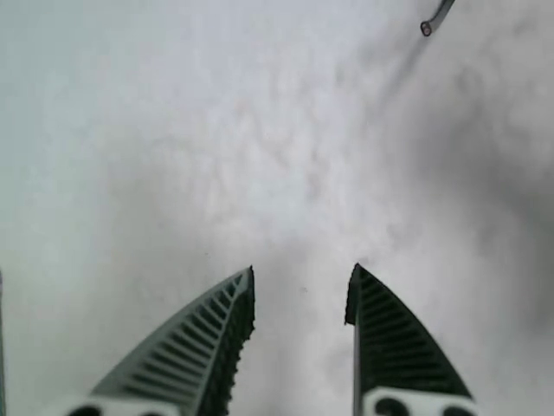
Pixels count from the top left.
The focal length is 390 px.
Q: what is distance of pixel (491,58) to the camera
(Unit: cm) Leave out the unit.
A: 17.2
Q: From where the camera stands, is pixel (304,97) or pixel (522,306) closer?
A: pixel (522,306)
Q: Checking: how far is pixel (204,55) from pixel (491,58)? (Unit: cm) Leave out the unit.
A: 14.2
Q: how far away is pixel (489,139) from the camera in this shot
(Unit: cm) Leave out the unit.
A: 16.4
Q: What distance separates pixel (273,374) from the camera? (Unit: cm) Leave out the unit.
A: 16.6
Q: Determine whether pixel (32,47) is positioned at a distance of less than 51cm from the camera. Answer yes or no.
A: Yes.
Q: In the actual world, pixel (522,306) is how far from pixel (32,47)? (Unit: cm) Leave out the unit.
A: 31.0
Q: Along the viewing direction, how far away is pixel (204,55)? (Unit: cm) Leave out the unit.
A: 21.6
